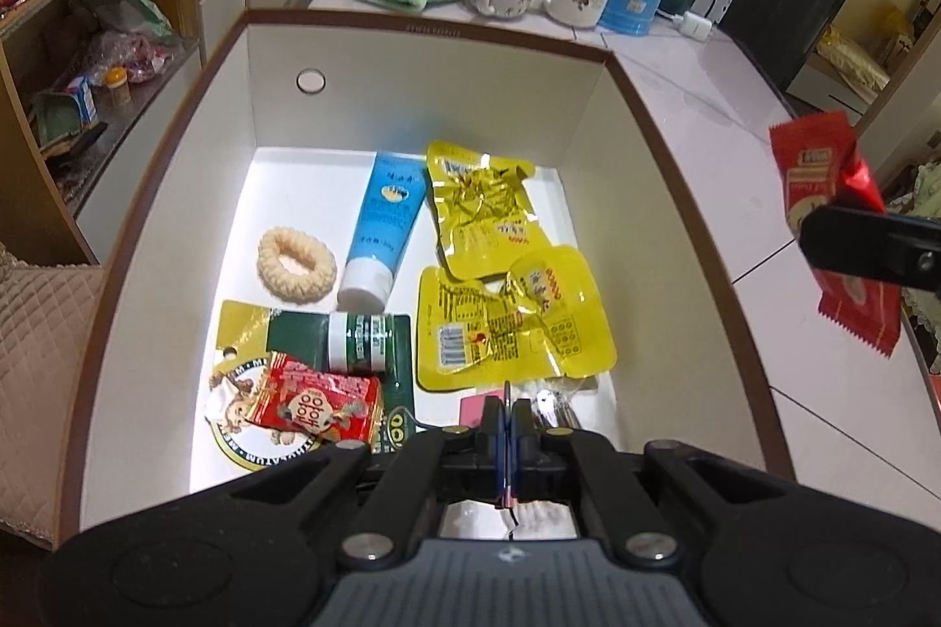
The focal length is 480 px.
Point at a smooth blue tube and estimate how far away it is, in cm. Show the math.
Pixel: (397, 183)
Edges: (355, 228), (406, 243)
Size in pixels = √((406 − 355)² + (243 − 228)²) = 53 px
Actual size ≈ 3.2 cm
Depth = focal length × actual size / size in pixels = 480 × 3.2 / 53 = 29.0 cm
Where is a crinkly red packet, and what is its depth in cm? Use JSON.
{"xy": [823, 168], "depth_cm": 11.8}
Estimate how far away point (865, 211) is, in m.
0.107
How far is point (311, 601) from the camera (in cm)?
4.4
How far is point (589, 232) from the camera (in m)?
0.325
